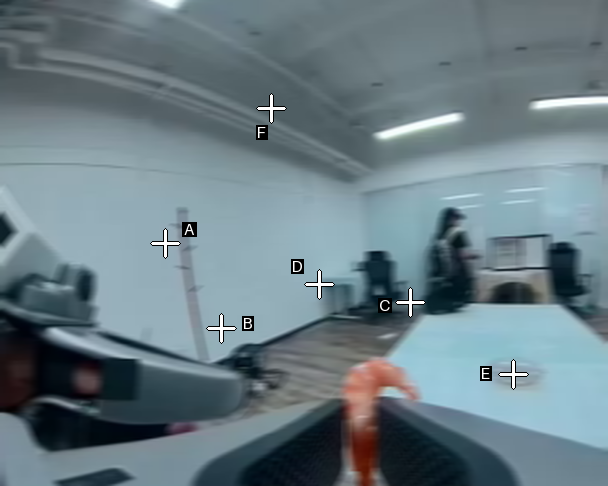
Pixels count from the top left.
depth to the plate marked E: 0.44 meters
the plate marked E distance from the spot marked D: 3.51 meters
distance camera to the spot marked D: 3.93 meters
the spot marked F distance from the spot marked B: 2.80 meters
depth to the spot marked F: 3.23 meters
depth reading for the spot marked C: 4.15 meters
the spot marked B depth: 2.69 meters
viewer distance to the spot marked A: 2.41 meters
